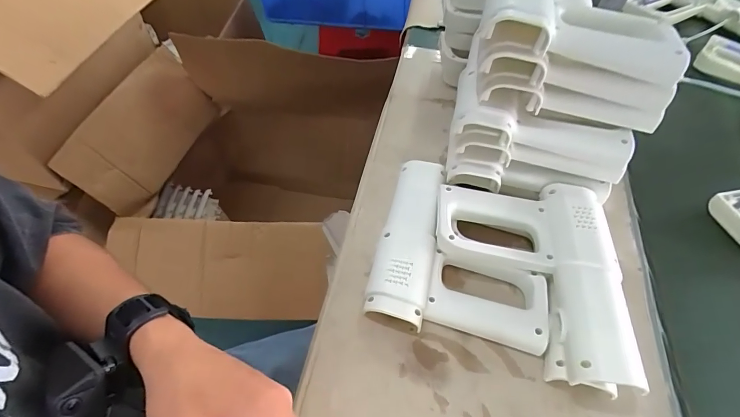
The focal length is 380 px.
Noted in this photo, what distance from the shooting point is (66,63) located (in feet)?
2.04

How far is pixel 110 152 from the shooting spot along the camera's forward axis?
0.87 m

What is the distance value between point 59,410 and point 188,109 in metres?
0.98

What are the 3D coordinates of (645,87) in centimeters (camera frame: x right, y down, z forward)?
(25.7, -11.3, 35.4)

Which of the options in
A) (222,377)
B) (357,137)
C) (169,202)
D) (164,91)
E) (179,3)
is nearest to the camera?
(222,377)

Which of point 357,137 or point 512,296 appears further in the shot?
point 357,137

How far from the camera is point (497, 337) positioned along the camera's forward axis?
37.7cm

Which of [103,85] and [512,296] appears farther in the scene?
[103,85]

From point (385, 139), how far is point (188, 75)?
77.3 centimetres

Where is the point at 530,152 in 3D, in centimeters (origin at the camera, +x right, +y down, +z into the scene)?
(17.8, -6.2, 42.0)

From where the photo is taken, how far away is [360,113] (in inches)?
48.77

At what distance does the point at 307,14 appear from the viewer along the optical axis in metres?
1.21

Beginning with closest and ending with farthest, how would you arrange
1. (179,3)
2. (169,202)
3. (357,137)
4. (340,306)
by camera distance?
(340,306), (169,202), (357,137), (179,3)

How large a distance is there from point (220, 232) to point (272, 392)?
0.69m

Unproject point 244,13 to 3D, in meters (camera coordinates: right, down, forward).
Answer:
(-0.459, -0.715, 1.394)

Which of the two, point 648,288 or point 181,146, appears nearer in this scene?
point 648,288

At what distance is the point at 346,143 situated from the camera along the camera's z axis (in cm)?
133.2

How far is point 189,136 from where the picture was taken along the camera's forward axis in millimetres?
1060

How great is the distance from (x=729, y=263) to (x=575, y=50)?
33.7 cm

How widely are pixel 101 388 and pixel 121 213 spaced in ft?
2.62

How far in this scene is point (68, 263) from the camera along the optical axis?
0.32 metres

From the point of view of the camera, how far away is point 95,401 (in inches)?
9.55

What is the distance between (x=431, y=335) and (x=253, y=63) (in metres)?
0.92
